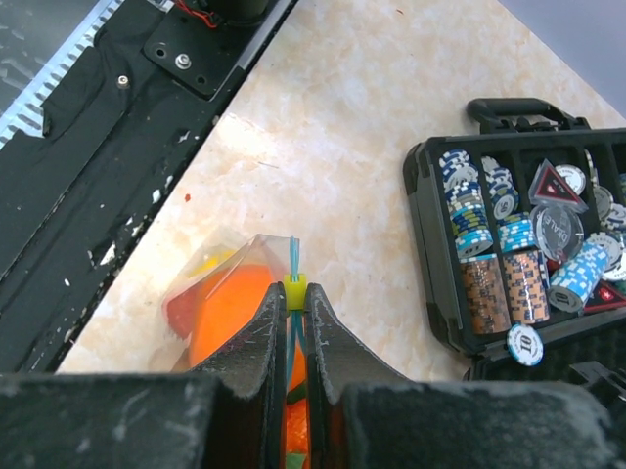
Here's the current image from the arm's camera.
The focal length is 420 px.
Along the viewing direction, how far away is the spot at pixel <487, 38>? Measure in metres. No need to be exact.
0.53 metres

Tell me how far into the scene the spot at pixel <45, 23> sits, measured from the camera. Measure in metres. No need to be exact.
0.34 metres

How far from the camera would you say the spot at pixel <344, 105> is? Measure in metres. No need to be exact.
0.44 metres

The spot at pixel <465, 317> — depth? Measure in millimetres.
395 millimetres

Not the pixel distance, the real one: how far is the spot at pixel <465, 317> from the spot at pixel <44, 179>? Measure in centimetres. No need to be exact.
38 centimetres

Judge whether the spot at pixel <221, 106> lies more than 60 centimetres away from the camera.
no

